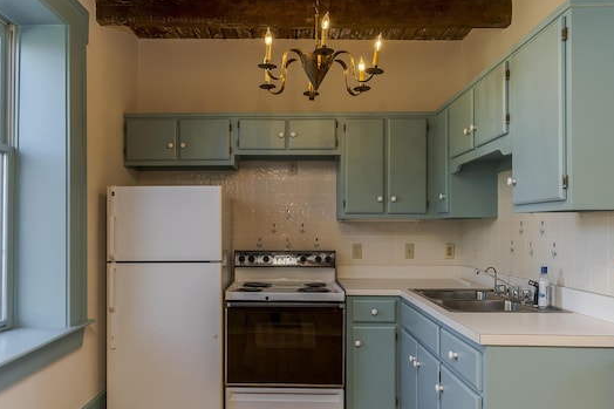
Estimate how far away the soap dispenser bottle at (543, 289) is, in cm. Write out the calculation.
Opposite edges: (543, 265), (543, 308)
Real size ≈ 21.7 cm
Apparent size = 308 − 265 = 43 px
Focal length ≈ 420 px
Depth = focal length × real size / apparent size = 420 × 21.7 / 43 = 212.0 cm
